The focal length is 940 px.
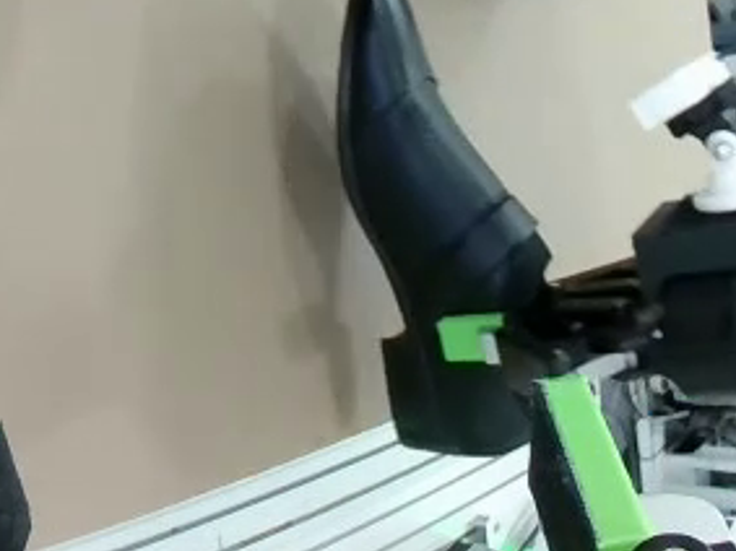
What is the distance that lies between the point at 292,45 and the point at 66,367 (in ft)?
0.735

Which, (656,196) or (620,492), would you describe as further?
(656,196)

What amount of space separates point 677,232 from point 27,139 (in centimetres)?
29.3

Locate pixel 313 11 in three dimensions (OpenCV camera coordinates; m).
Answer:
(-0.031, -0.155, 0.540)

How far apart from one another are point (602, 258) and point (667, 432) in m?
2.274

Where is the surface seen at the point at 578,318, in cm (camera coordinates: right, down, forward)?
(10.0, 2.2, 44.4)

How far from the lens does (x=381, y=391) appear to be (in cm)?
59.4

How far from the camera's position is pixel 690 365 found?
1.307ft

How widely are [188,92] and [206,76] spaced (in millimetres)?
16

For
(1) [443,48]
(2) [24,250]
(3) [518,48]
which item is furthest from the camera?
(3) [518,48]

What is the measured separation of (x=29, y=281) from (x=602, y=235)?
1.688 ft

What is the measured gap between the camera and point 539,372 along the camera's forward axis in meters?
0.454

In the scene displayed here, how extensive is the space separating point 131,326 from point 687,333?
26.3 cm

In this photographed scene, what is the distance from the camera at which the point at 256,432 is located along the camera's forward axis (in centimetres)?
52.0

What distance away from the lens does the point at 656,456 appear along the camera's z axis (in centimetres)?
283.3

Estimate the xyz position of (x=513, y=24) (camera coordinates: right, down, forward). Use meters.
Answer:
(0.112, -0.185, 0.688)

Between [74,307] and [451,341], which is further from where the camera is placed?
[451,341]

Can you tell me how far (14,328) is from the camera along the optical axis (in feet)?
1.351

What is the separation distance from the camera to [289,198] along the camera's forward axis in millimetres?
533

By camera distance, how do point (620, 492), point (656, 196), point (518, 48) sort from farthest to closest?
point (656, 196), point (518, 48), point (620, 492)

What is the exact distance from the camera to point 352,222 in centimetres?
56.9

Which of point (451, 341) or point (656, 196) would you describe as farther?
point (656, 196)

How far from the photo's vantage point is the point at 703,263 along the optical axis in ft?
1.260
